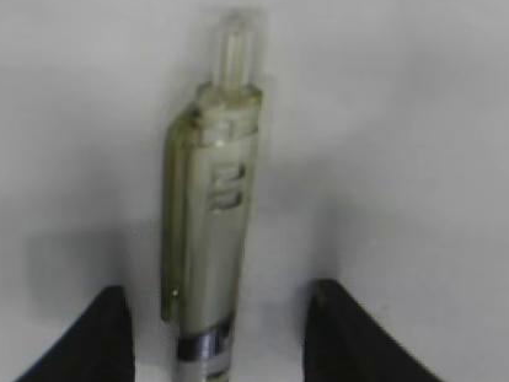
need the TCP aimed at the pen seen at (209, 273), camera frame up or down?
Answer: up
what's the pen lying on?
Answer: a plain pale surface
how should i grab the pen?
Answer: gently, around the middle of its barrel
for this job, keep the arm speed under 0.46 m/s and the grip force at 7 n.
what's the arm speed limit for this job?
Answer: the arm speed should stay under 0.46 m/s.
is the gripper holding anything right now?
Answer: no, its two dark fingers are open and don't seem to be holding anything.
